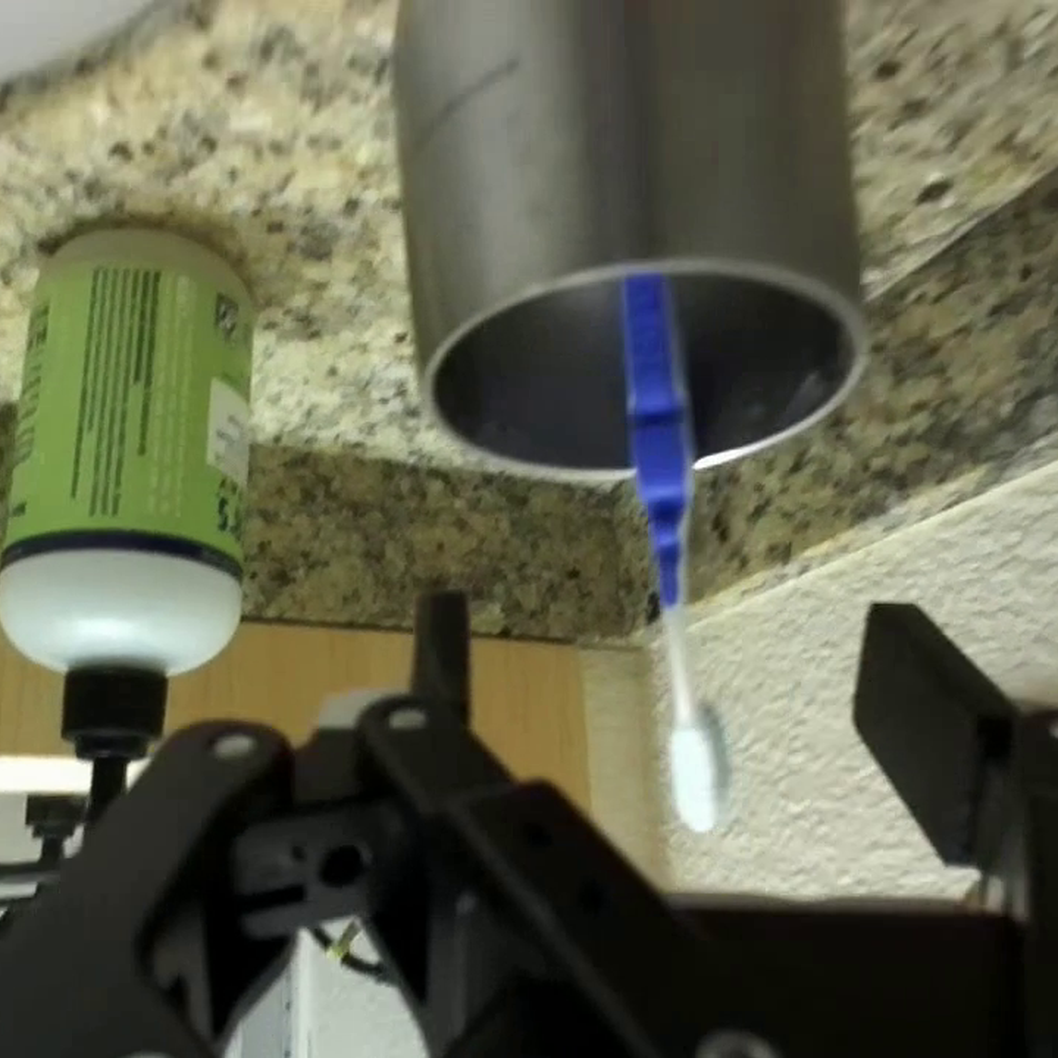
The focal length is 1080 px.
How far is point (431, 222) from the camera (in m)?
0.190
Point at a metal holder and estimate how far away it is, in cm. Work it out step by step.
Position in the image: (541, 177)
Edges: (406, 244), (857, 212)
Size in the image = √((857 - 406)² + (244 - 212)²) = 452 px
Real size ≈ 7.8 cm
Depth = focal length · real size / size in the image = 1080 · 7.8 / 452 = 18.6 cm
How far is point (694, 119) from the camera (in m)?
0.170
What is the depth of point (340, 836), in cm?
11.5
